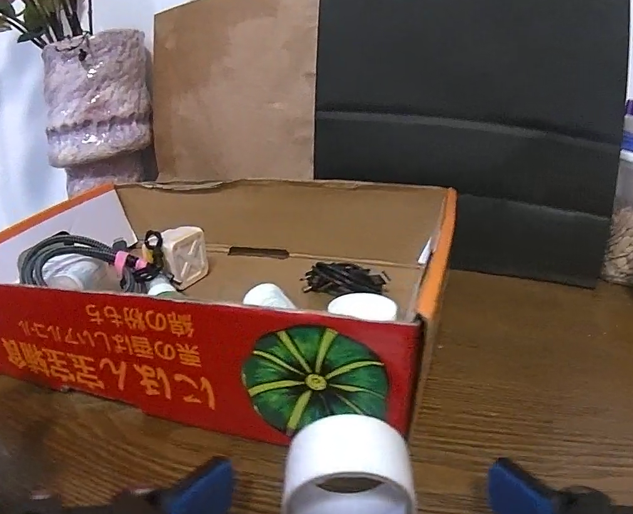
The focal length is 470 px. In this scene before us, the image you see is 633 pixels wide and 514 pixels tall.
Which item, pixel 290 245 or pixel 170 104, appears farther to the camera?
pixel 170 104

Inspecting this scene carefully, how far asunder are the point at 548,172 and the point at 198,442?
317 mm

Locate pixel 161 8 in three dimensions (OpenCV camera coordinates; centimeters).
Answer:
(-19.6, -31.9, 50.2)

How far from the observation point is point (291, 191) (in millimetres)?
389

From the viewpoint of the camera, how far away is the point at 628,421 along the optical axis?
0.19m

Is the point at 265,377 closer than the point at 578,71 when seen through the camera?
Yes

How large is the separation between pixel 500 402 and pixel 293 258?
0.764ft

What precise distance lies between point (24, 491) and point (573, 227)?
41.0 cm

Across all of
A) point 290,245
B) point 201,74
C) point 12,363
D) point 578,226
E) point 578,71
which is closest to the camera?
point 12,363

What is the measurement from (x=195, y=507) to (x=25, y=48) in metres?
0.77

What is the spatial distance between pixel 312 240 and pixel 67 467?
0.886ft

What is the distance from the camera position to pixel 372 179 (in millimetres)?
387

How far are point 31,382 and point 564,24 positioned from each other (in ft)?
1.46

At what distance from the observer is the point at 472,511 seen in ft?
0.50

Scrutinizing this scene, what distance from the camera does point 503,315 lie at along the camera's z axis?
0.31 m

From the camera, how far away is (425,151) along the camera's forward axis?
14.43 inches

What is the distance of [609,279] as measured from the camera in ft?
1.17

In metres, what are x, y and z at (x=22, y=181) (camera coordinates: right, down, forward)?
(-0.492, -0.152, 0.667)

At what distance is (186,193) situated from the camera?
0.42 m

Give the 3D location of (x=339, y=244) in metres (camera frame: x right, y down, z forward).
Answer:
(0.019, -0.011, 0.392)

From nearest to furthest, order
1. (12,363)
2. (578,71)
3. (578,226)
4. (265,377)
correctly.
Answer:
(265,377) → (12,363) → (578,71) → (578,226)

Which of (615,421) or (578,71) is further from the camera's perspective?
(578,71)

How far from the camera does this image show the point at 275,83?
1.412 ft
